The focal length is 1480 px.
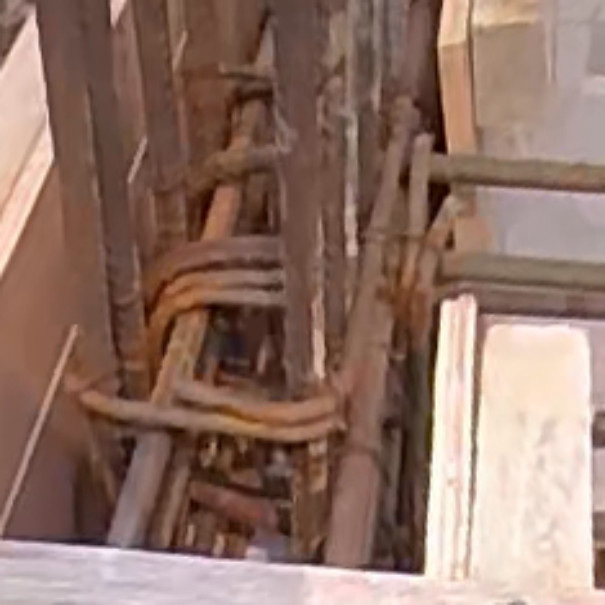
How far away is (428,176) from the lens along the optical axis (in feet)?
2.187

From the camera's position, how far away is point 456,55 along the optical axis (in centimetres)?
67.1

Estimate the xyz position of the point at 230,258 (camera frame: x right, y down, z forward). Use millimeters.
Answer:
(-30, -18, 615)

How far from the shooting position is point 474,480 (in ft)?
1.485

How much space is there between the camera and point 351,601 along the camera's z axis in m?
0.402

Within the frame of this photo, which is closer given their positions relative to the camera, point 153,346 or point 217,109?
point 153,346

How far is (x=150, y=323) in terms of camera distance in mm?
618

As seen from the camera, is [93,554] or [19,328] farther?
[19,328]

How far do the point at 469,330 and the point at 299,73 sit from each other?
0.109m

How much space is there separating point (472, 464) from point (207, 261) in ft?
0.635

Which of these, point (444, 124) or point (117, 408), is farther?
point (444, 124)

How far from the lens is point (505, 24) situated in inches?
26.63

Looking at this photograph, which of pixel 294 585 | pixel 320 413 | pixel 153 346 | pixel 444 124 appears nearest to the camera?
pixel 294 585

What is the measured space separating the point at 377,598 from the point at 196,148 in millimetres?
372

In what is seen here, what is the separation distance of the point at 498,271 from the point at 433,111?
10.2cm

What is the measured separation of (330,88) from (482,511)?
0.527 feet

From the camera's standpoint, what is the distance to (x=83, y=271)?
0.538 m

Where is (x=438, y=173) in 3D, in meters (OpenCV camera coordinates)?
(0.060, -0.057, 0.671)

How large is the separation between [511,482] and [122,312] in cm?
20.5

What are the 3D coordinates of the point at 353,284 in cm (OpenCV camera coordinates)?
(2.0, -0.7, 57.8)

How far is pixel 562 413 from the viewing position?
0.476 meters

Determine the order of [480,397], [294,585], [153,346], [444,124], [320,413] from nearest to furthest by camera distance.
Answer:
1. [294,585]
2. [480,397]
3. [320,413]
4. [153,346]
5. [444,124]

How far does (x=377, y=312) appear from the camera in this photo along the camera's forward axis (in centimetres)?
60.4
